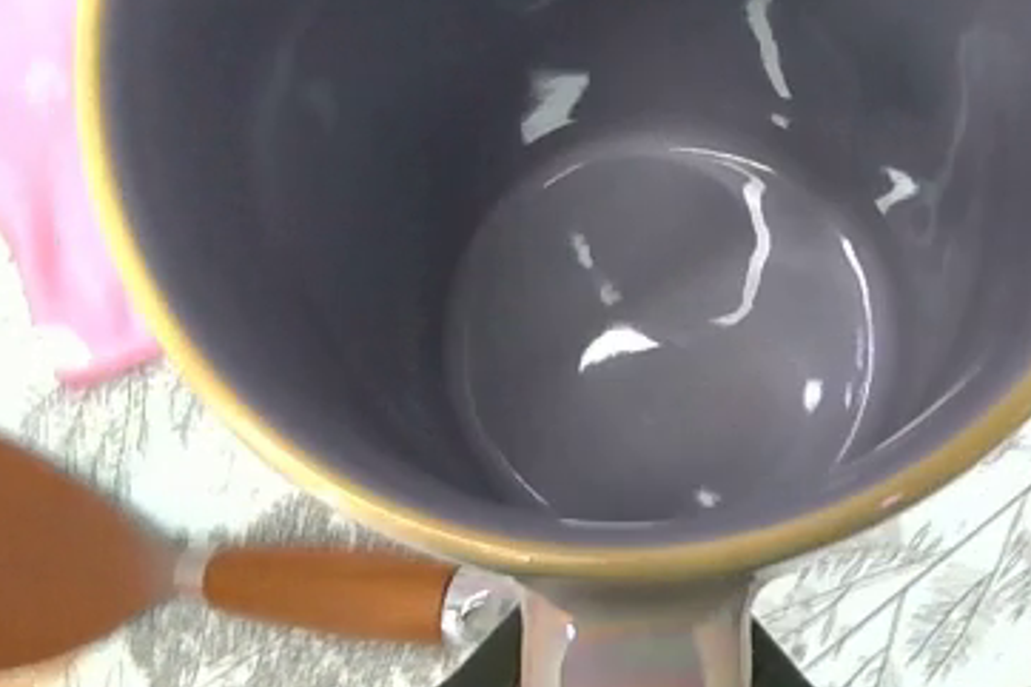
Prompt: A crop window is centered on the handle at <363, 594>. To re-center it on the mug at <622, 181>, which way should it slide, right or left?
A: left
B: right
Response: B

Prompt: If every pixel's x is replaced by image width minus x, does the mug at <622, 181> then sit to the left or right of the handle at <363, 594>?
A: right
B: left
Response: B

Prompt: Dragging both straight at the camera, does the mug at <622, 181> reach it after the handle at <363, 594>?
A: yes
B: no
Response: B

